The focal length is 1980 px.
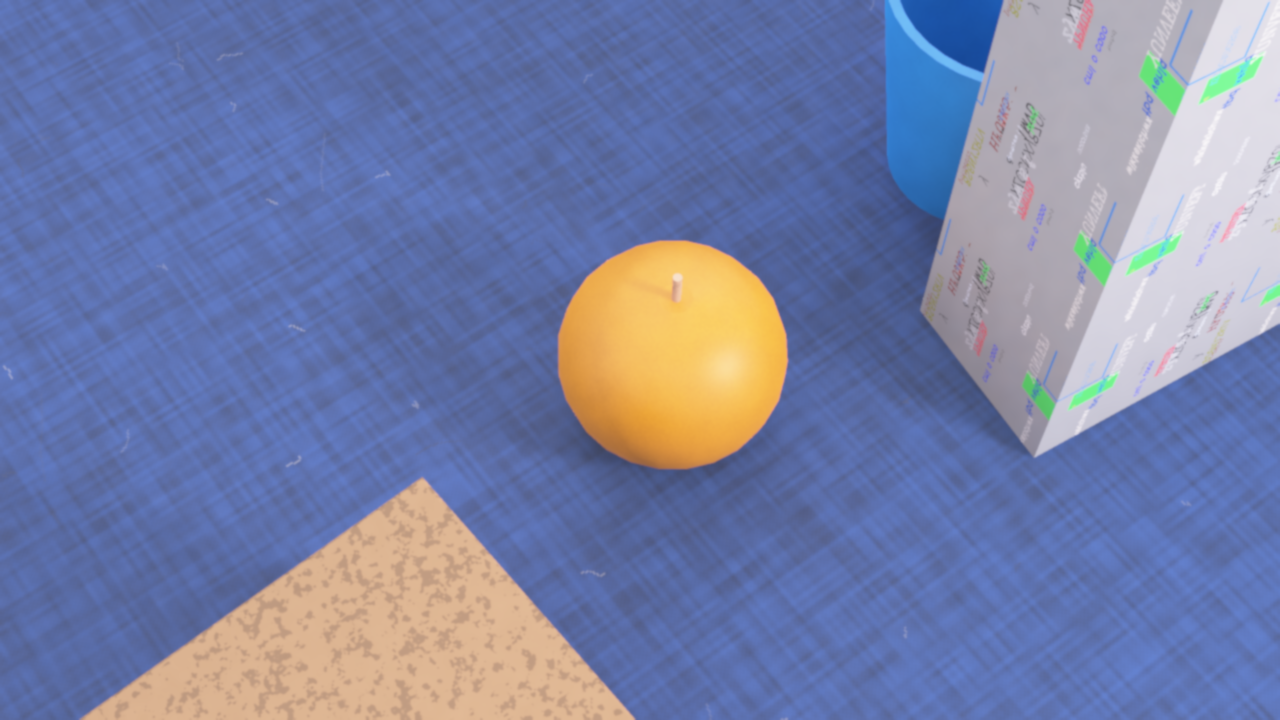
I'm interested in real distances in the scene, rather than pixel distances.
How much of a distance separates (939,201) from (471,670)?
0.23 meters

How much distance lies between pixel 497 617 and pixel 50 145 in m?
0.26

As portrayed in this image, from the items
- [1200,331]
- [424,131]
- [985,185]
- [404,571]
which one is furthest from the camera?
[424,131]

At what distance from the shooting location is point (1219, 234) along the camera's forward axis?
1.637ft

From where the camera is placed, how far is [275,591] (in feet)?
1.47

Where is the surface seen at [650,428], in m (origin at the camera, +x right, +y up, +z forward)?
(0.003, -0.018, 0.520)

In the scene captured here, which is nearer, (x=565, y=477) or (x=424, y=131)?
(x=565, y=477)

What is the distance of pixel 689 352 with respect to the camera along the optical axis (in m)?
0.51

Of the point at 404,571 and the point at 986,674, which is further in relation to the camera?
the point at 986,674

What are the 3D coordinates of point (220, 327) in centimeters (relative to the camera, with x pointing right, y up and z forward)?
(-12.3, 1.0, 57.9)

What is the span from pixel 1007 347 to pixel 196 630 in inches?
9.20

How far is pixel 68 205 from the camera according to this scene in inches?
23.61

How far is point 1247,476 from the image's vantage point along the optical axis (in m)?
0.56

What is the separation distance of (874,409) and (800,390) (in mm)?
22

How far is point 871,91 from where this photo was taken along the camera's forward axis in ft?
2.06

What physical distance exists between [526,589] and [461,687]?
0.340 ft

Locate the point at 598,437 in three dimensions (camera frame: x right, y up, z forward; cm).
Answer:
(-1.1, -2.1, 53.4)

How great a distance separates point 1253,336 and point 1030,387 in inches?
3.32

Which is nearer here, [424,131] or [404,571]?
[404,571]

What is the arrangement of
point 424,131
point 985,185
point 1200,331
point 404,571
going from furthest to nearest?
point 424,131 → point 1200,331 → point 985,185 → point 404,571

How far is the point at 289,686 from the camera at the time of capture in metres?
0.43

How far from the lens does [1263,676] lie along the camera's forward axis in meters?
0.53

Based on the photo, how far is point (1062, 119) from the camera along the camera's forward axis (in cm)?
46.8
